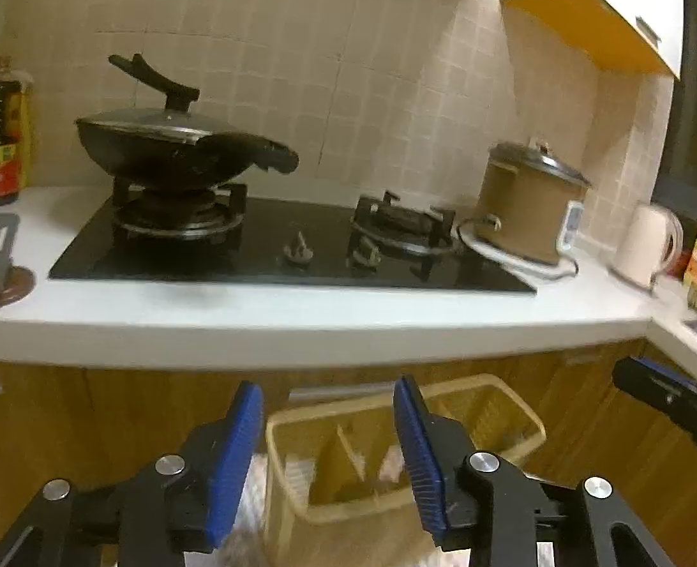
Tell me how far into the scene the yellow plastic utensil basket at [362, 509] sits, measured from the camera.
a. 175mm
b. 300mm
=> a
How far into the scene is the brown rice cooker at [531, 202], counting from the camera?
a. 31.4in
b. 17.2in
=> a
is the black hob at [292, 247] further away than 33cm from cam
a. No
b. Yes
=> b
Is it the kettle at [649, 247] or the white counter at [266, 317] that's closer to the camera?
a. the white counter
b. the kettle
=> a
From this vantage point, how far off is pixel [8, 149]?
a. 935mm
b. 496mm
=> b
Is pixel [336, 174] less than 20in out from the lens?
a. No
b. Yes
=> a
